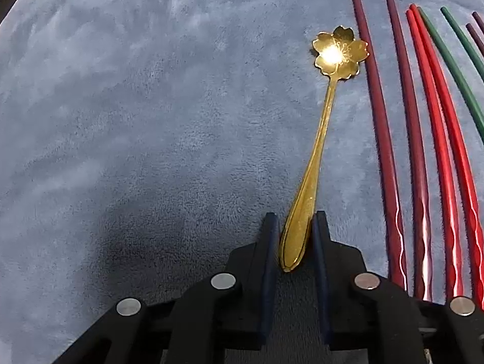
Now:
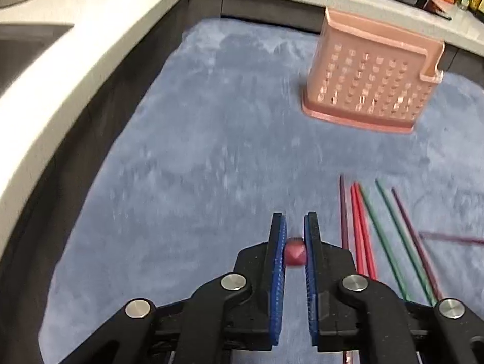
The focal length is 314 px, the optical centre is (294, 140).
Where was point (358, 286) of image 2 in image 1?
on the gripper
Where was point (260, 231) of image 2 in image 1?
[233, 85]
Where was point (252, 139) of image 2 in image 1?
out of view
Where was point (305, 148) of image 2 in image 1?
out of view
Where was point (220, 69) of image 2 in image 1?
out of view
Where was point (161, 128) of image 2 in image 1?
out of view
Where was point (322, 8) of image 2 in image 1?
out of view
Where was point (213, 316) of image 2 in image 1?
on the gripper
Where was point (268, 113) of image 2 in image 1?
out of view
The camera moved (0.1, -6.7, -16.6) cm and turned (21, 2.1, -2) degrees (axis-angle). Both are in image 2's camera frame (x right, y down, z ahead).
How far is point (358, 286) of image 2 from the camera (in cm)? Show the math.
Same point in image 1: it moves with the camera, so can't triangulate
Depth ≈ 7.2 cm
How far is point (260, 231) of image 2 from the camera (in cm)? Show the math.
Same point in image 1: (233, 85)
Lens distortion: small
With the camera's turn undone = (233, 85) rotated by (-21, -2.1, 2) degrees = (221, 199)
Parallax in x = 221 - 260 = -39 px
Pixels from centre = 221 - 294 = -73 px
Depth = (focal length · move right - pixels from centre · move ahead) / parallax = (314 · 0.1 - (-73) · (-16.6)) / (-39) = (31.4 - 1211.8) / (-39) = -1180.4 / (-39) = 30.3 cm
